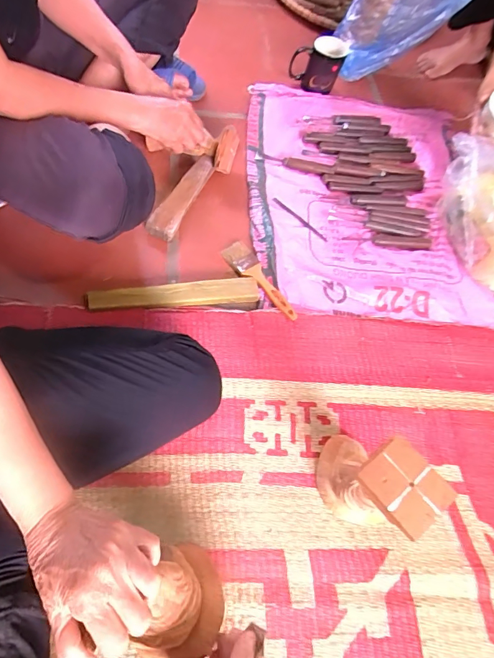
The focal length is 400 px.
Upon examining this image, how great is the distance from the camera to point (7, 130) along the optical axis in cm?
48.7

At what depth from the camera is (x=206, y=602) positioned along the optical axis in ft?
1.399

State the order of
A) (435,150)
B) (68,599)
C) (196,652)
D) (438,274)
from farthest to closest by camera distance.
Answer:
(435,150) → (438,274) → (196,652) → (68,599)

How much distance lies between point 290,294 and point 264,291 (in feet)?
0.152

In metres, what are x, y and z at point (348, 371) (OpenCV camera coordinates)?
(0.150, 0.065, 0.666)

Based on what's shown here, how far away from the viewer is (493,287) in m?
0.794

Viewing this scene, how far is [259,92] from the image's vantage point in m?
0.902

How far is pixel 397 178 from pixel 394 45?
304 millimetres

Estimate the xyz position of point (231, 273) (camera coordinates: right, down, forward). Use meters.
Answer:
(-0.035, -0.100, 0.703)

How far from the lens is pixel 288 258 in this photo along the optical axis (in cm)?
74.0

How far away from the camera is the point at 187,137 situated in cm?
66.0

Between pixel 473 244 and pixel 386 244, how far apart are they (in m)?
0.141

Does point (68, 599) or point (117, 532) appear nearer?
point (68, 599)

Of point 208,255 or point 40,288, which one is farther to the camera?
point 208,255

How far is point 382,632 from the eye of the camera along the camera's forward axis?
1.727 ft

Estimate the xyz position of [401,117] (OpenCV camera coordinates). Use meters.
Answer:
(0.331, -0.480, 0.954)

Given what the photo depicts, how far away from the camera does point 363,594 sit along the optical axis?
21.16 inches

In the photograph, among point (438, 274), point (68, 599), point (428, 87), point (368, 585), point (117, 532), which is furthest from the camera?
point (428, 87)

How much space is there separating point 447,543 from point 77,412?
0.516 metres

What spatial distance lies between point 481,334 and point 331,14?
0.923m

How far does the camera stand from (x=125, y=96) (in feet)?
1.985

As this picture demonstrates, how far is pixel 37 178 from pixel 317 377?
1.620 ft

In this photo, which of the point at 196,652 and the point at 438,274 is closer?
the point at 196,652
